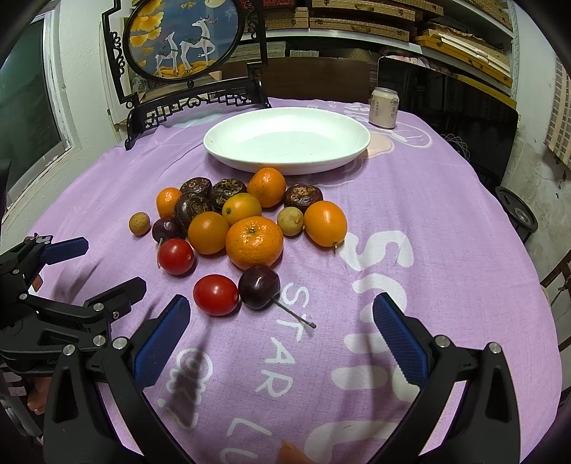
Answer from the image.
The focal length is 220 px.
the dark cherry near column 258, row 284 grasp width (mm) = 26
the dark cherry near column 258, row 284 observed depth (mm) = 141
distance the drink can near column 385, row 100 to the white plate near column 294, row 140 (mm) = 240
